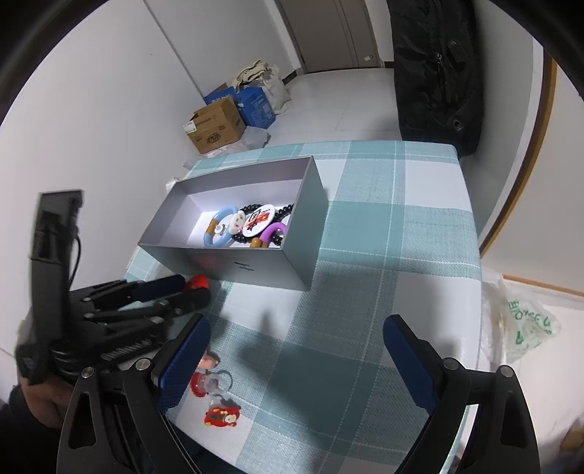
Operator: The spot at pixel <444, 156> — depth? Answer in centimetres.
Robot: roughly 21.1 centimetres
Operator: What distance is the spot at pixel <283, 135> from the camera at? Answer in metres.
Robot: roughly 1.179 metres
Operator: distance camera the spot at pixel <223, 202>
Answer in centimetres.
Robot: roughly 26.2 centimetres
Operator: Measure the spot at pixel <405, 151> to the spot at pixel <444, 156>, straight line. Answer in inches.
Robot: roughly 2.0 inches
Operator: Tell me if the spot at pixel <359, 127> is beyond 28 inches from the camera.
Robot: yes
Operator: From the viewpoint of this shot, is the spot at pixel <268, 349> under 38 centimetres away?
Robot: yes
